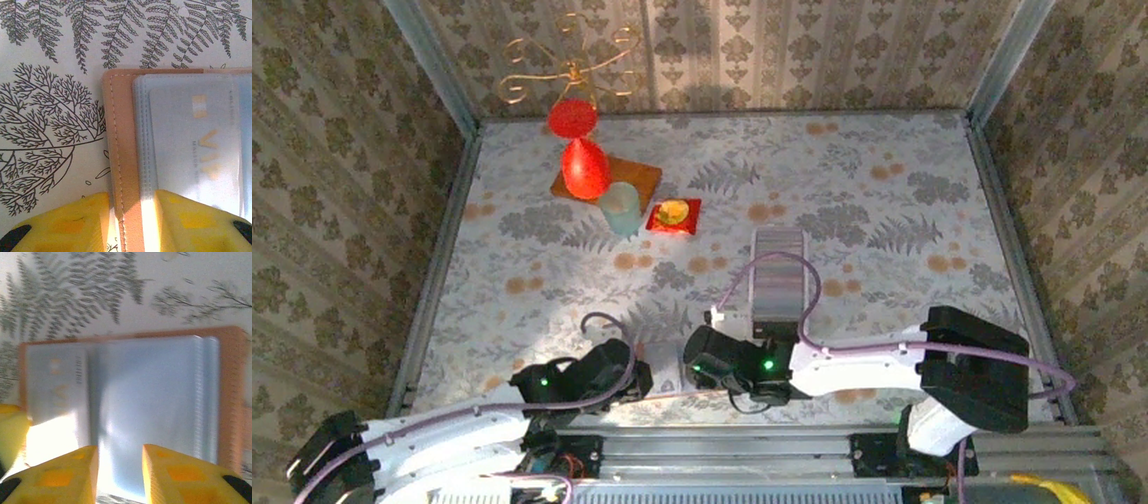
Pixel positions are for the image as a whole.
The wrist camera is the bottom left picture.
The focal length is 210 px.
Could you tell me the side and height adjustment to line the gripper up with the tan cover at (x=235, y=388) (mm)? Format: JSON Count right and down as positive.
Answer: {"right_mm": 59, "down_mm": -23}
What's the remaining forward stroke to the tan cover at (x=235, y=388) (mm)? Format: JSON
Answer: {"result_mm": 22}
